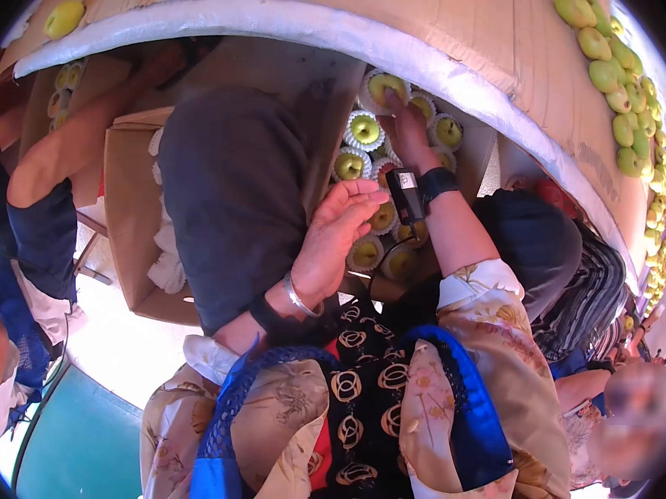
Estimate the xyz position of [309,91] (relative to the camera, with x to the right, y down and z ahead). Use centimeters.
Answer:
(-5.3, -36.6, 50.5)

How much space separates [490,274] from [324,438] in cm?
22.0

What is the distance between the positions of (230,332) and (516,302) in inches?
11.64

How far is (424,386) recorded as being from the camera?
180 mm

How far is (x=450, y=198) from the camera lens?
28.6 centimetres

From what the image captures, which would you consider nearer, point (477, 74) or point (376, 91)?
point (477, 74)

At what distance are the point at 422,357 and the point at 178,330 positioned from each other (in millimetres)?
865

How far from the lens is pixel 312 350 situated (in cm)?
20.7

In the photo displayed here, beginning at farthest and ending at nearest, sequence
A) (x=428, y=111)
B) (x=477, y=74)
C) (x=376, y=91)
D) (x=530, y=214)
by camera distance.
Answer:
(x=428, y=111)
(x=376, y=91)
(x=530, y=214)
(x=477, y=74)

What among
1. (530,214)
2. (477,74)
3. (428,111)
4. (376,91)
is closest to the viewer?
(477,74)

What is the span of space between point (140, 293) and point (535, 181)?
1.153 m

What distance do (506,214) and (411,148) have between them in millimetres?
159

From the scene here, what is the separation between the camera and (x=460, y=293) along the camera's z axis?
248 mm

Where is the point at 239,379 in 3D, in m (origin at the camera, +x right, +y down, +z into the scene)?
(-0.068, 0.096, 0.161)

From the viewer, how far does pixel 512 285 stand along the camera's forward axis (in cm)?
22.2

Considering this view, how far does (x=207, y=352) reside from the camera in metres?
0.227

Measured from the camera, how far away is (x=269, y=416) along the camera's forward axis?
0.552 ft

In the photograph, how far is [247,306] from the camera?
232 mm

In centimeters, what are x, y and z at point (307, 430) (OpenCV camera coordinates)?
(-1.8, 13.4, 15.4)

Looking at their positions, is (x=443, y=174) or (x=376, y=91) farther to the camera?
(x=376, y=91)

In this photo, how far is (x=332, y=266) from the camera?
0.222 metres

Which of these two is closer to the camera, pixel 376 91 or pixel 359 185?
pixel 359 185

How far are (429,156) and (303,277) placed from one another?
23.0cm
